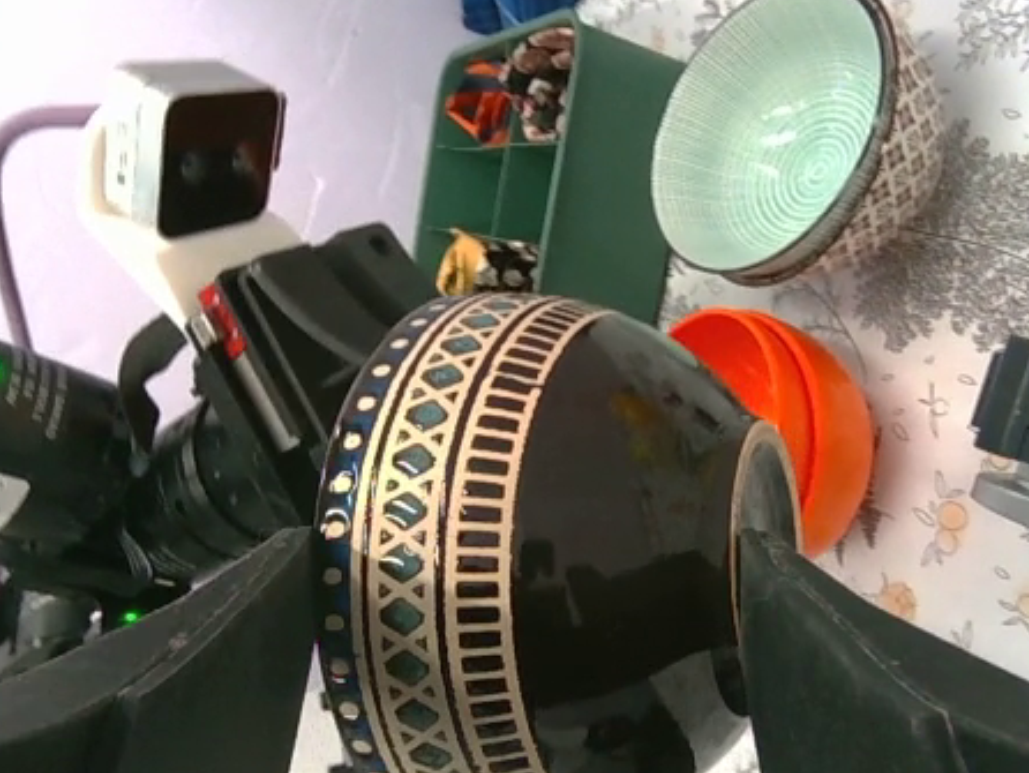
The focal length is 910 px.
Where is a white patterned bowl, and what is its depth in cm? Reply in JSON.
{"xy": [797, 158], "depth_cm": 36.7}
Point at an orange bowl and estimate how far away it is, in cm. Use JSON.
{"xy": [730, 342], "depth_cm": 37.3}
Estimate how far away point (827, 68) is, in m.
0.340
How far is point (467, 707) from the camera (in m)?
0.137
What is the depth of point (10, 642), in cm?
32.8
